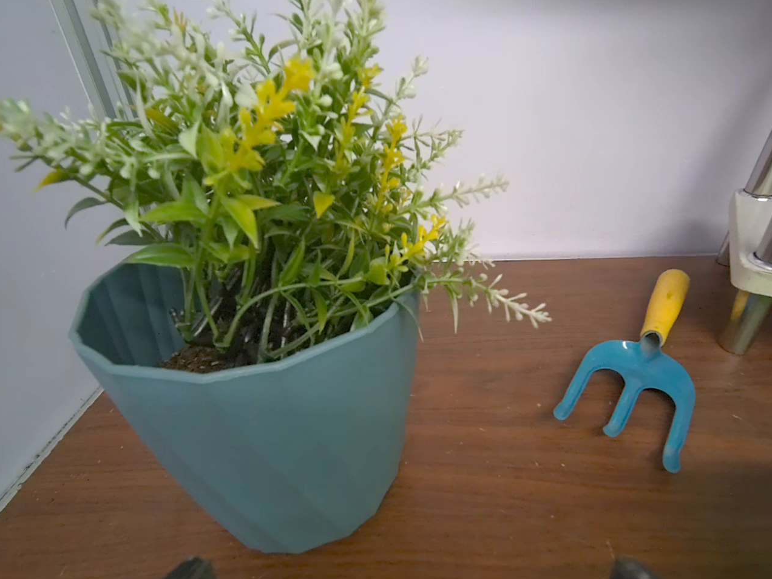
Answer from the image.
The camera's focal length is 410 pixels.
In the plane at right angles to the fingers, the tool must move to align with the plant seen at (261,165) by forty millimetres left and seventy-four millimetres up.
Looking down the gripper's axis, the fingertips are behind the plant seen at (261,165) by fifty-eight millimetres.
